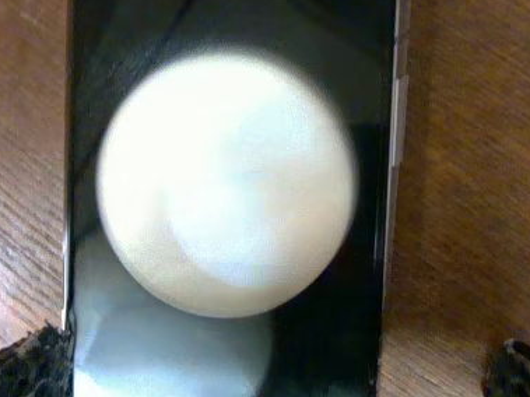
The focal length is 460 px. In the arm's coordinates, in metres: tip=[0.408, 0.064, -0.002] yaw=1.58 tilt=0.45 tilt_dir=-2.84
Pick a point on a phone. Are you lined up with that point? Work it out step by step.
Phone: at (228, 270)
Spot straight below the gripper: (284, 359)
Gap right in the picture ≈ -0.013 m
Gap up in the picture ≈ 0.019 m
Picture right, in the arm's axes = (cos(yaw), sin(yaw)) = (cos(1.58), sin(1.58)) = (-0.009, 1.000)
Picture up, in the arm's axes = (-sin(yaw), cos(yaw)) = (-1.000, -0.009)
Move = gap right * picture right + gap up * picture up = -0.013 * (-0.009, 1.000) + 0.019 * (-1.000, -0.009) = (-0.019, -0.013) m
New position = tip + move = (0.408, 0.064) + (-0.019, -0.013) = (0.389, 0.051) m
Length of the move = sqrt((-0.019)^2 + (-0.013)^2) = 0.023 m
Lined up (within 0.02 m)? 0.023 >= 0.02, so no
